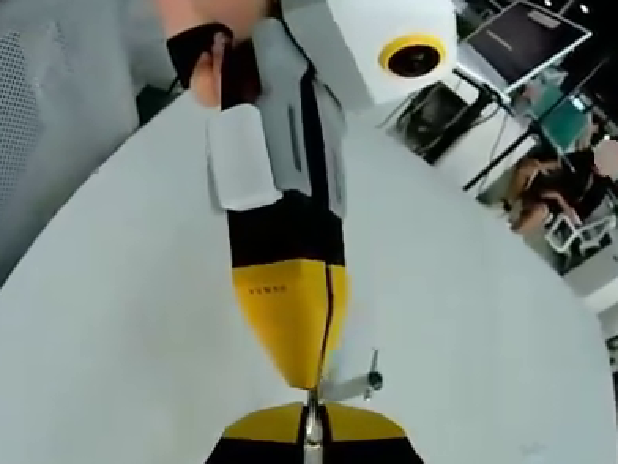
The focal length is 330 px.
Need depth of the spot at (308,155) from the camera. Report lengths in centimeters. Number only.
14.1
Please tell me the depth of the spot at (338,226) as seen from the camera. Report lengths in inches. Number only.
5.6
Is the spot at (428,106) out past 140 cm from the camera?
yes
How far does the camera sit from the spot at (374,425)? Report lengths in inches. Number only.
3.3
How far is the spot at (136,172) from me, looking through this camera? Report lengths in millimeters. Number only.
275
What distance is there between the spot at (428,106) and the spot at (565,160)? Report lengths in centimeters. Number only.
118.1
